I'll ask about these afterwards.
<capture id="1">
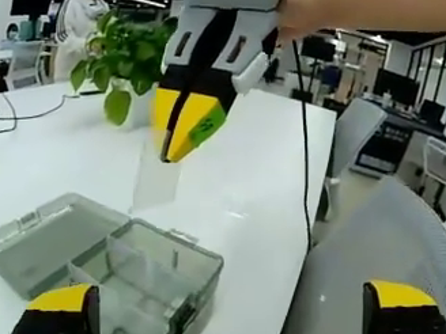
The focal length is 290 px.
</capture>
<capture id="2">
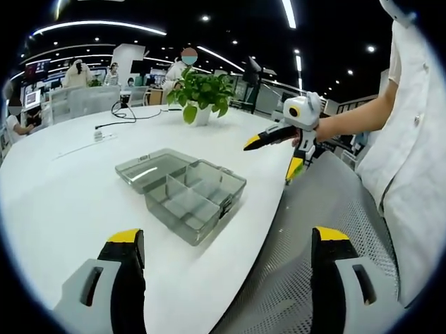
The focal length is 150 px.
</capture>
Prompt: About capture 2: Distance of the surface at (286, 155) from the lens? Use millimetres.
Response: 642

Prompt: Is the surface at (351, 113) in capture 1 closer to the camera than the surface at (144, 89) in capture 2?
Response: yes

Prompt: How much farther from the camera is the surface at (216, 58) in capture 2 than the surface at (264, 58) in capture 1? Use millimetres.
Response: 4631

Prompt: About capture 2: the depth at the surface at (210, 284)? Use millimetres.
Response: 145

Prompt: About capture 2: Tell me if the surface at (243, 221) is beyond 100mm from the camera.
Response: yes

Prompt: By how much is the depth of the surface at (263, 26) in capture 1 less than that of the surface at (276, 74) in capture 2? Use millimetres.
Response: 4641

